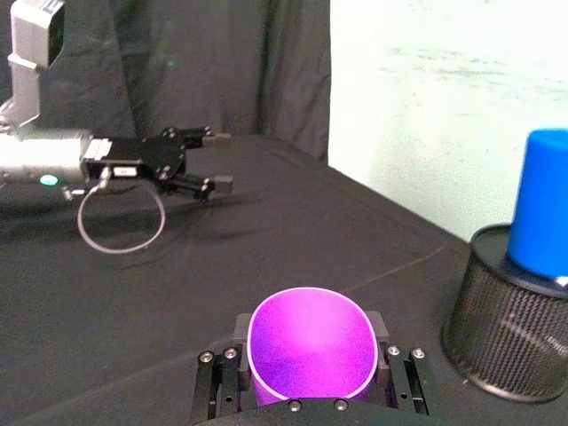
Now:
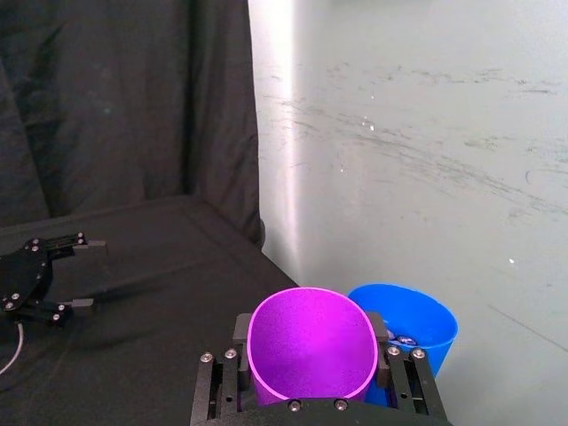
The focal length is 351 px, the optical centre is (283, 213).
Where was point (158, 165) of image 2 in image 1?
[235, 103]
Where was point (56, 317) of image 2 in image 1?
[203, 188]
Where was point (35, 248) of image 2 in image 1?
[171, 135]
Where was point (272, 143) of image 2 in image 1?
[338, 91]
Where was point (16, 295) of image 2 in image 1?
[167, 168]
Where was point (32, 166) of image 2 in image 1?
[125, 96]
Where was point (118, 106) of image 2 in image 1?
[203, 40]
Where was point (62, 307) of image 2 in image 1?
[207, 181]
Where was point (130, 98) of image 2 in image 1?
[214, 33]
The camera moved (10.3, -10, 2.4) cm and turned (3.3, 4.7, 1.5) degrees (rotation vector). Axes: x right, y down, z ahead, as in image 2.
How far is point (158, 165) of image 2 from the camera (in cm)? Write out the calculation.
Same point in image 1: (235, 103)
Lens distortion: small
With the camera's turn undone = (235, 103) rotated by (-3.3, -4.7, -1.5) degrees = (204, 125)
Shift in x = 204 - 158 = 46 px
Pixels from centre = 204 - 283 = -79 px
Depth = (focal length * move right - pixels from centre * move ahead) / shift = (351 * 10.3 - (-79) * 2.4) / 46 = (3615.3 - (-189.6)) / 46 = 3804.9 / 46 = 82.7 cm
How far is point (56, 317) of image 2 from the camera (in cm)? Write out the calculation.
Same point in image 1: (203, 188)
Lens distortion: small
With the camera's turn undone = (203, 188) rotated by (-3.3, -4.7, -1.5) degrees = (172, 210)
Shift in x = 172 - 56 = 116 px
Pixels from centre = 172 - 283 = -111 px
Depth = (focal length * move right - pixels from centre * move ahead) / shift = (351 * 10.3 - (-111) * 2.4) / 116 = (3615.3 - (-266.4)) / 116 = 3881.7 / 116 = 33.5 cm
